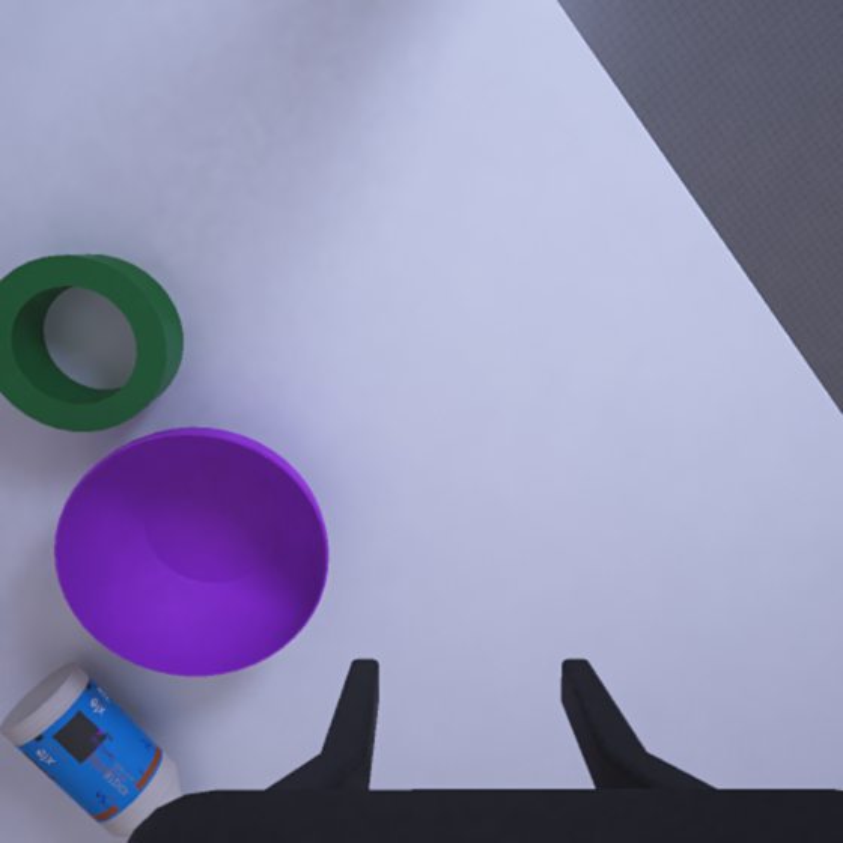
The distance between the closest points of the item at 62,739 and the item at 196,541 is 2.6 in.
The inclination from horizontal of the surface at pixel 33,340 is 90 degrees.
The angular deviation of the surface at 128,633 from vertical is 14 degrees.
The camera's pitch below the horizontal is 74 degrees.
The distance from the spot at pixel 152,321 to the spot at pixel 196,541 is 6.9 in.
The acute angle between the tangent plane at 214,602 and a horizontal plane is 42 degrees.
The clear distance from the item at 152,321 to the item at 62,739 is 7.6 in.
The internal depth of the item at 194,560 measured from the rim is 2.5 in.
